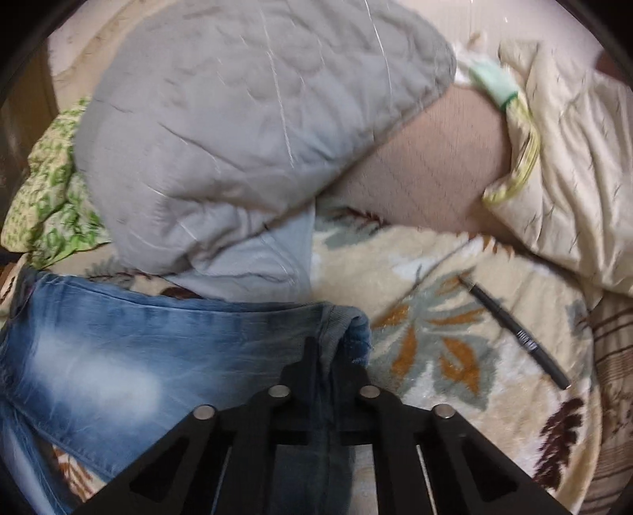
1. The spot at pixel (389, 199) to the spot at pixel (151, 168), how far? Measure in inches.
around 8.6 in
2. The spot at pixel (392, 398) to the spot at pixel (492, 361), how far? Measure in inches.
around 5.2 in
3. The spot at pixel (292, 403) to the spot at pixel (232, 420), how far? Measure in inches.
around 0.8 in
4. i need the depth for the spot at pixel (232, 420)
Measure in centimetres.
around 6.5 cm
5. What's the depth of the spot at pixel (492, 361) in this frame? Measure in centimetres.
around 14.4 cm
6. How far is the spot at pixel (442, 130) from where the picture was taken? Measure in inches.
around 7.0 in
